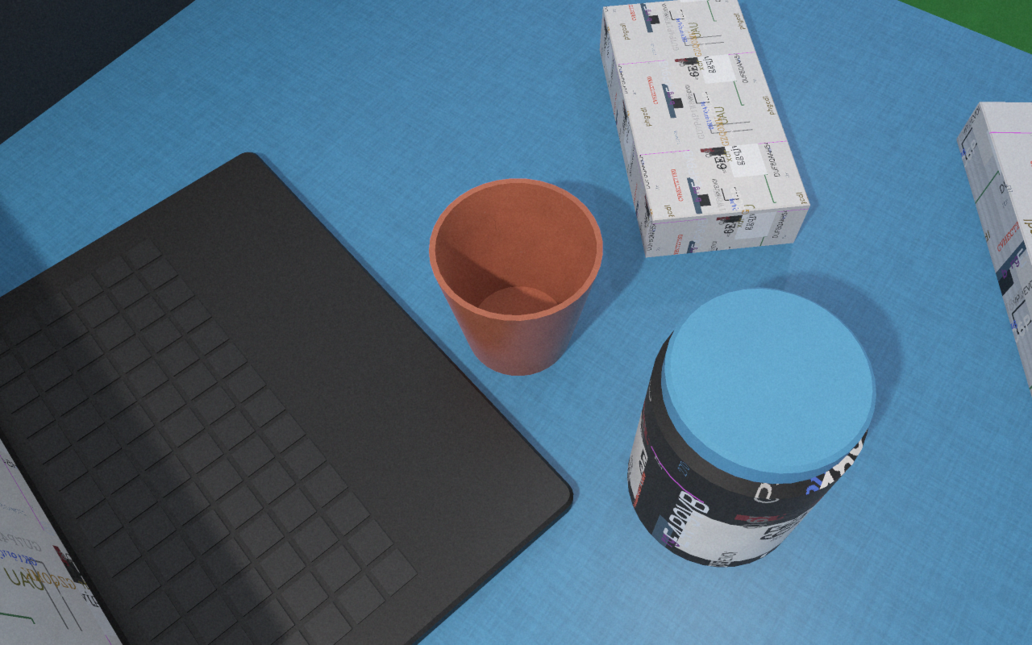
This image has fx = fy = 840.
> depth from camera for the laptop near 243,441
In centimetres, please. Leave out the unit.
43.6
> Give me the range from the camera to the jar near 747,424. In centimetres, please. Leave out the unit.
31.1
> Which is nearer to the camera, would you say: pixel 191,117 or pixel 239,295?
pixel 239,295
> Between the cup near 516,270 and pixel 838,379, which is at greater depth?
cup near 516,270
